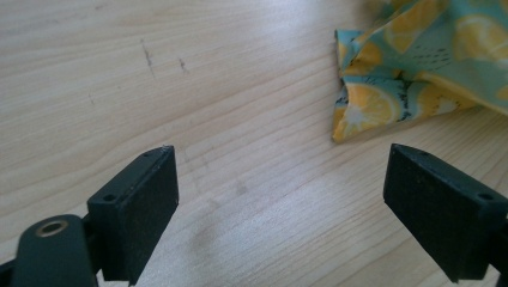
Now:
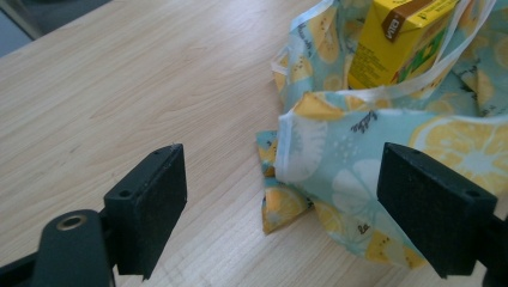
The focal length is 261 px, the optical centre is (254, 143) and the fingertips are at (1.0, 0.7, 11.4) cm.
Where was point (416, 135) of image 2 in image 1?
out of view
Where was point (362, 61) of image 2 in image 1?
out of view
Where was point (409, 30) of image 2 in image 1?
out of view
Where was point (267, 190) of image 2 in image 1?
[351, 85]
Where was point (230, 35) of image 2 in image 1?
out of view
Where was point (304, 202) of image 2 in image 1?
[400, 108]
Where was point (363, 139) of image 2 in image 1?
out of view
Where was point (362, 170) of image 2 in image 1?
out of view
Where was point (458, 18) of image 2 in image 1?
out of view
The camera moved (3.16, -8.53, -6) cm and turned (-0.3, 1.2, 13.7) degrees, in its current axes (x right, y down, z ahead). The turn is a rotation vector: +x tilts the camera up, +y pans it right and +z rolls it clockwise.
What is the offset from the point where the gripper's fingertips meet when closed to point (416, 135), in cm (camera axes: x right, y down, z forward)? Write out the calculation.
In image 1: out of view, so can't triangulate
Estimated depth ≈ 14.0 cm
Right of the camera = (x − centre x) × depth / focal length = (416 − 254) × 14.0 / 261 = 8.7 cm
Down from the camera = (y − centre y) × depth / focal length = (135 − 143) × 14.0 / 261 = -0.4 cm
From the fingertips = (right, down, depth) − fingertips = (8.7, -0.4, 14.0) − (1.0, 0.7, 11.4) = (7.7, -1.1, 2.6) cm
Would the fingertips close on that exact spot? no
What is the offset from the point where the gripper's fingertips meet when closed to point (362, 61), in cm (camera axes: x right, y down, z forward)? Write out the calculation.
In image 1: out of view, so can't triangulate
Estimated depth ≈ 21.8 cm
Right of the camera = (x − centre x) × depth / focal length = (362 − 254) × 21.8 / 261 = 9.0 cm
Down from the camera = (y − centre y) × depth / focal length = (61 − 143) × 21.8 / 261 = -6.8 cm
From the fingertips = (right, down, depth) − fingertips = (9.0, -6.8, 21.8) − (1.0, 0.7, 11.4) = (8.0, -7.5, 10.4) cm
Would the fingertips close on that exact spot? no
